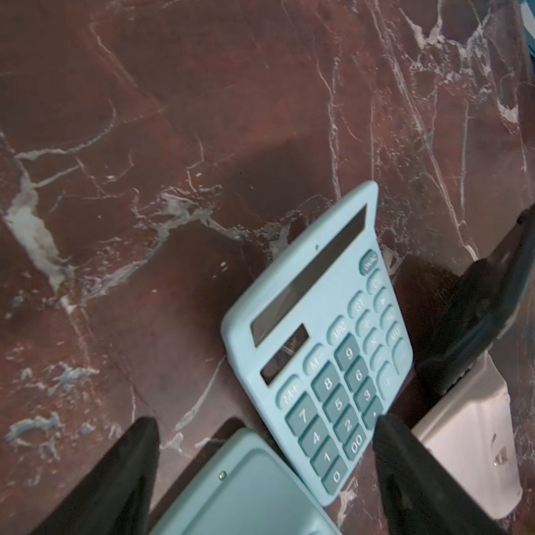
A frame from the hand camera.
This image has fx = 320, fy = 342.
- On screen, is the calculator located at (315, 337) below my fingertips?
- No.
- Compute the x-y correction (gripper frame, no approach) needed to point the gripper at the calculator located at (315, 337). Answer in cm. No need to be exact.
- The sideways and vertical offset from the gripper's axis to the calculator located at (315, 337) is 3 centimetres right and 3 centimetres down.
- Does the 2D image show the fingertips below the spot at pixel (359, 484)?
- No.
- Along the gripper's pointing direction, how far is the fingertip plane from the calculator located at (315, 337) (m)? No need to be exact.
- Counting only the direction the gripper points, the calculator located at (315, 337) is ahead of the jaw tips by 0.07 metres.
